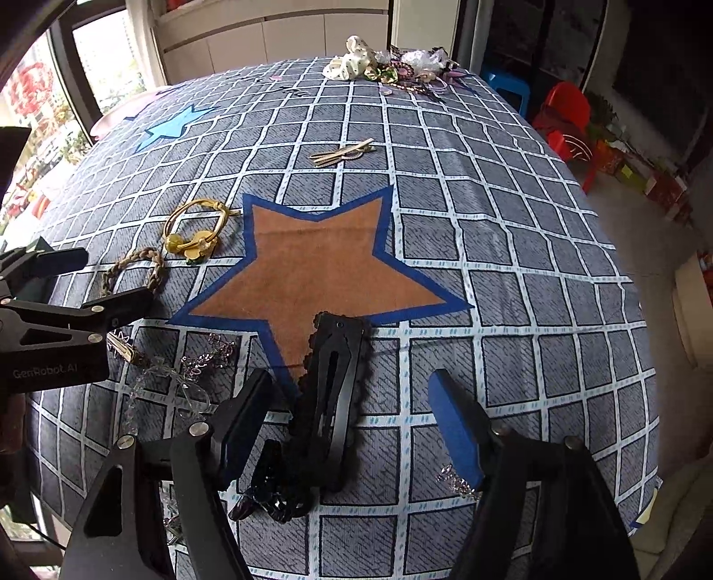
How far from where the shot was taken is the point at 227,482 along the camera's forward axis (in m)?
0.061

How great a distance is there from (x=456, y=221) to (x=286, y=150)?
0.150 metres

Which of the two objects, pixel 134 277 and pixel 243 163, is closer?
pixel 134 277

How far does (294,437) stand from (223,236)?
12.7cm

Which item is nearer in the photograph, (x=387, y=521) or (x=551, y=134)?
(x=387, y=521)

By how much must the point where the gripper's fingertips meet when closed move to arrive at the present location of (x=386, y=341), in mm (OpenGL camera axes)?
(17, 19, 0)

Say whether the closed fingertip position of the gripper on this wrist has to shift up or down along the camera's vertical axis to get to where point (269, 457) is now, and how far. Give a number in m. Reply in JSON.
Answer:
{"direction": "down", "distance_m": 0.026}

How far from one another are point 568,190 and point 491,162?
9.6 cm

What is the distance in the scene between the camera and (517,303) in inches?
5.46

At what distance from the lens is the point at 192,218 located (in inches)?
6.64

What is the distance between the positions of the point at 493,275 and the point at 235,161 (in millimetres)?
215

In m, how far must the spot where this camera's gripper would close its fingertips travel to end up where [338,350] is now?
0.018

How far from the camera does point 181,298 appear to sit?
0.457 ft

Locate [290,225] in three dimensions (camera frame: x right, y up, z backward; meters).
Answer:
(-0.036, 0.049, -0.162)

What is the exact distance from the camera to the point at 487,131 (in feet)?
0.780

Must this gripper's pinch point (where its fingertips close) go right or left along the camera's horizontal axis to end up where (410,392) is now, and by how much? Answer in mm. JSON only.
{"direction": "right", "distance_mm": 27}

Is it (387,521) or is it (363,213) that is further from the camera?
(363,213)

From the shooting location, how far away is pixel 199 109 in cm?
27.3

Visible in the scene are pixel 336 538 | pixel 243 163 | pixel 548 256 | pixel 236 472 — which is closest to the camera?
pixel 236 472

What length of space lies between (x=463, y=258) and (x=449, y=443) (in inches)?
4.26

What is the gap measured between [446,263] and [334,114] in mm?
204

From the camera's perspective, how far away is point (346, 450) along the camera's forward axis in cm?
10.7

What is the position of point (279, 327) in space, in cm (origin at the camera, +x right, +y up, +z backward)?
(-3.5, -1.1, -13.3)

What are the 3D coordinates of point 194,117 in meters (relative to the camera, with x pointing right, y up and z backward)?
(-0.207, 0.250, -0.259)

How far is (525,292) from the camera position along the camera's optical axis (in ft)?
0.466

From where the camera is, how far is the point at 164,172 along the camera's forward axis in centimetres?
20.1

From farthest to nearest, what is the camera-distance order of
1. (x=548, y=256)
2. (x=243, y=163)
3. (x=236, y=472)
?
1. (x=243, y=163)
2. (x=548, y=256)
3. (x=236, y=472)
